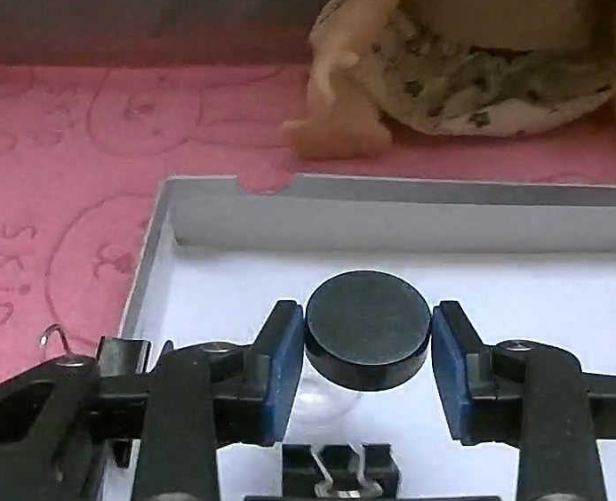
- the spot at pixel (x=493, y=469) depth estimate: 20.0 cm
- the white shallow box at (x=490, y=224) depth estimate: 25.1 cm
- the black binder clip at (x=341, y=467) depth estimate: 18.5 cm
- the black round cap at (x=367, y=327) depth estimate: 14.4 cm
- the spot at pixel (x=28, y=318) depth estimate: 23.7 cm
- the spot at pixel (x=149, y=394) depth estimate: 9.1 cm
